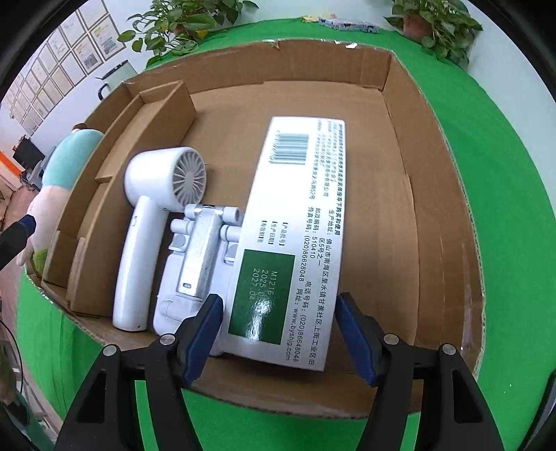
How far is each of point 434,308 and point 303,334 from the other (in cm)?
9.3

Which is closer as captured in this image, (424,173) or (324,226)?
(324,226)

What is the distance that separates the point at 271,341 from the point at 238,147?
6.88 inches

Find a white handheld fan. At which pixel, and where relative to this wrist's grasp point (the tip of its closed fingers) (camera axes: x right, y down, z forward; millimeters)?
(153, 212), offset (-90, -56, 3)

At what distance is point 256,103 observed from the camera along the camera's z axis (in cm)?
22.0

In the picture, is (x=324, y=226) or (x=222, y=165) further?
(x=222, y=165)

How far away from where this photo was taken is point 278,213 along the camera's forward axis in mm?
122

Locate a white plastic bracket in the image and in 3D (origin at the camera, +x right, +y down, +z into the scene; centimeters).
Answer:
(195, 257), at (-5.3, 1.1, 12.8)

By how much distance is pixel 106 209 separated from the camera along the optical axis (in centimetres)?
11.8

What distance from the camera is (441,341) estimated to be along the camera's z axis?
9.3cm

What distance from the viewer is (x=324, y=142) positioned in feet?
0.45

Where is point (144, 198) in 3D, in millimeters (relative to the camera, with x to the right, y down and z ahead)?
(-97, -30, 130)

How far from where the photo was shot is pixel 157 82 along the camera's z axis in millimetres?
227

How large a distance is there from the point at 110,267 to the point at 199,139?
162mm

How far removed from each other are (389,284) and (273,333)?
0.09 meters

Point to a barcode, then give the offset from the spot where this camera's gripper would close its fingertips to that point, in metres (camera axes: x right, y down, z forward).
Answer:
(290, 149), offset (0.007, -0.099, 0.008)

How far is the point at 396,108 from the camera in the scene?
0.596ft

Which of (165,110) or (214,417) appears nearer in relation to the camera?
(214,417)

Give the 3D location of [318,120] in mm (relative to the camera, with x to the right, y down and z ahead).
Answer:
(31, -91, 143)

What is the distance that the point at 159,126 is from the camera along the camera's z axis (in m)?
0.16
